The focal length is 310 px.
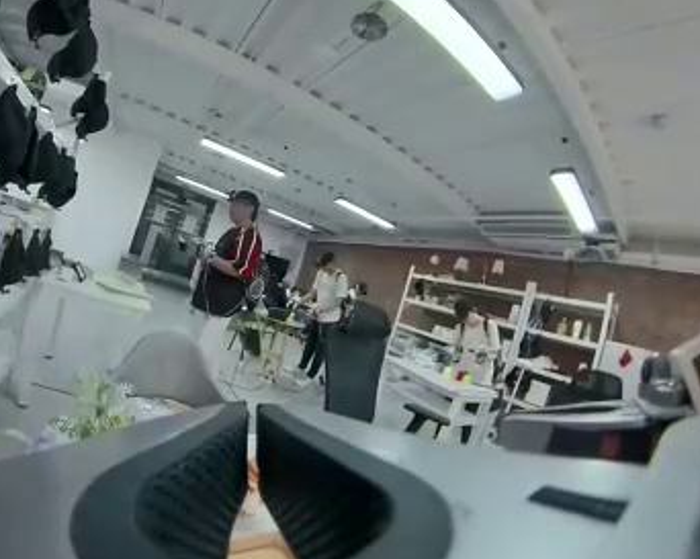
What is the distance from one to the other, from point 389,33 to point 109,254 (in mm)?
4785

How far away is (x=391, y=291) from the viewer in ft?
18.26

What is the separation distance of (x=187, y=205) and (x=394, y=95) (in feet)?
11.27

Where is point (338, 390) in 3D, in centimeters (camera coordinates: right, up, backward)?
(-3.7, -50.7, -141.9)

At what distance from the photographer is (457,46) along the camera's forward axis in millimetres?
1446

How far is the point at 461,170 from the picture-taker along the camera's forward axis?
3631mm

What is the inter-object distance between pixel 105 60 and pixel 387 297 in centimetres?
538.4

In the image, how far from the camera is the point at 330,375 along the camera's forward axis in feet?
4.53

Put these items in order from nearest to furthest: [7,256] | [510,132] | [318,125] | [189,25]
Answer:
1. [7,256]
2. [189,25]
3. [510,132]
4. [318,125]

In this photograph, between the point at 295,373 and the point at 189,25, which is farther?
the point at 295,373

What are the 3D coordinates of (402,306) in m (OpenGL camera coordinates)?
(0.882, -0.447, -5.416)

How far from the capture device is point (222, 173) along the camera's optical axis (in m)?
4.51

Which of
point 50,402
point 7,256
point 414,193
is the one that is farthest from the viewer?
point 414,193

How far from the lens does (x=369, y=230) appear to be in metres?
5.63

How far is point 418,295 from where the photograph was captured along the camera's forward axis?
537.5 cm

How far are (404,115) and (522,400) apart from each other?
11.286 ft

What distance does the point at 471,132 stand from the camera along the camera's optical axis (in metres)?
2.82

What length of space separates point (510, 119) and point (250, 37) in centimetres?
228.3

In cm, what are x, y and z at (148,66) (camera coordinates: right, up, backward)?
(-204.2, 235.9, -241.1)

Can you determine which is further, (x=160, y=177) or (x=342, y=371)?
(x=160, y=177)

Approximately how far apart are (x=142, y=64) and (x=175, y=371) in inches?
132.32

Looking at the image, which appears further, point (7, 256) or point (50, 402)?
point (50, 402)

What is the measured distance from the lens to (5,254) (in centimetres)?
69.7
